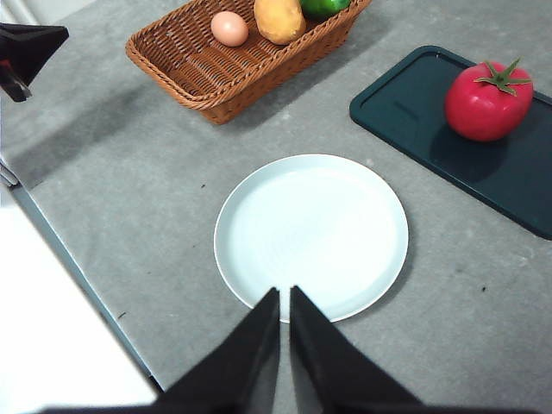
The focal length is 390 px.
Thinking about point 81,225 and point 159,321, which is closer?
point 159,321

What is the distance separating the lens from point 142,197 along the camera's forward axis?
1.467 ft

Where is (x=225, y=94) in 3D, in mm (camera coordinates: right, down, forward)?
(-63, -124, 431)

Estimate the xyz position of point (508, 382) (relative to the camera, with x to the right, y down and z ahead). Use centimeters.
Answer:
(17.3, 13.6, 29.9)

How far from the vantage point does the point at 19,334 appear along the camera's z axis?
37.5cm

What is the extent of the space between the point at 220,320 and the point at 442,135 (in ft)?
1.006

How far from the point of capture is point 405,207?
0.394 meters

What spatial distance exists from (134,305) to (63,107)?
34.2 cm

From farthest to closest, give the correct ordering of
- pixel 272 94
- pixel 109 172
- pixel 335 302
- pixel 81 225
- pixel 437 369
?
pixel 272 94 → pixel 109 172 → pixel 81 225 → pixel 335 302 → pixel 437 369

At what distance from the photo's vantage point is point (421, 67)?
0.497 m

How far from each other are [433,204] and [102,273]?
343 mm

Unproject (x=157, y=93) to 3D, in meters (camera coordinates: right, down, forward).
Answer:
(-0.175, -0.157, 0.545)

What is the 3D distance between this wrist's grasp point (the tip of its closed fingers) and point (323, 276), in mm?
245

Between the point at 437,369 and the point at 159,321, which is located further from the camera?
the point at 159,321

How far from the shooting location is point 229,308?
36.2cm

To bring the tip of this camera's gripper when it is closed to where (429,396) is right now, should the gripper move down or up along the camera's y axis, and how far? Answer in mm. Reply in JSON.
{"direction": "down", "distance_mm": 118}

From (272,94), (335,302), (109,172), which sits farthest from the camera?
(272,94)

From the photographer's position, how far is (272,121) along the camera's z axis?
1.595 feet

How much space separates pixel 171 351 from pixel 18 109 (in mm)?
452

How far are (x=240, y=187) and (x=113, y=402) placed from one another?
22.6 centimetres

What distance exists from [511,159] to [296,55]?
27.0 cm

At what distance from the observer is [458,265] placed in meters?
0.355

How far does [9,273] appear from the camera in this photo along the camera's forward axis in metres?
0.414

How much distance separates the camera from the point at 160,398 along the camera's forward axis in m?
0.068

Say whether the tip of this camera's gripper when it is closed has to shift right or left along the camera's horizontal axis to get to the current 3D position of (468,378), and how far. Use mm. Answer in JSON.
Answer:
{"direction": "right", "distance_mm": 144}

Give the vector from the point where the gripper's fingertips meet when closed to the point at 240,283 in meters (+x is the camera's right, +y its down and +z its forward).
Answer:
(-0.041, 0.043, 0.240)

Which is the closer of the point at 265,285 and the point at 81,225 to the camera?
the point at 265,285
